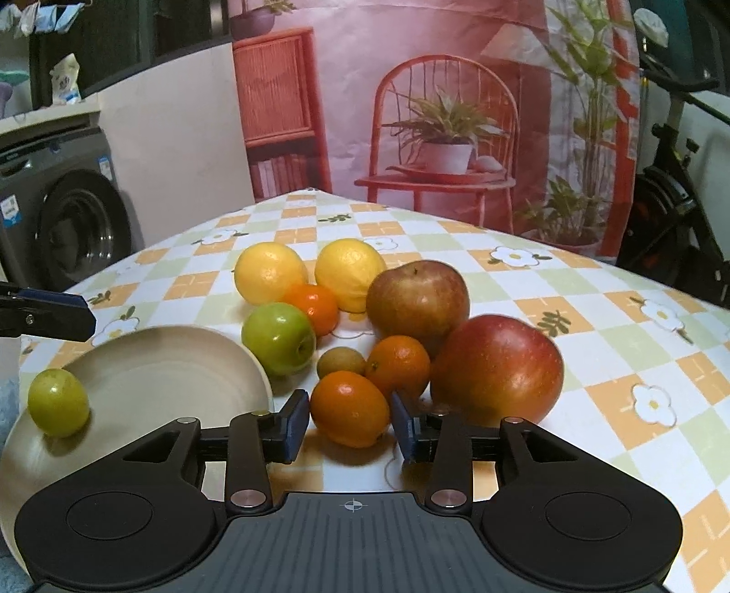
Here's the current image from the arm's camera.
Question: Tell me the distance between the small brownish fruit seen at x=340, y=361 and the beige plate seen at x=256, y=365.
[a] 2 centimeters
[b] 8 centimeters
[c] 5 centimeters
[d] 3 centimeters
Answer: [c] 5 centimeters

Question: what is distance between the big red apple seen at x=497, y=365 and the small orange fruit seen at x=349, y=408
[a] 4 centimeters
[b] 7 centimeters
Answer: [b] 7 centimeters

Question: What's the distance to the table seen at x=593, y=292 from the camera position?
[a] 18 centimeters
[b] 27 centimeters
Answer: [b] 27 centimeters

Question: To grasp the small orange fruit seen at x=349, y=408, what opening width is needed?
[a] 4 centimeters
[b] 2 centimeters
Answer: [a] 4 centimeters

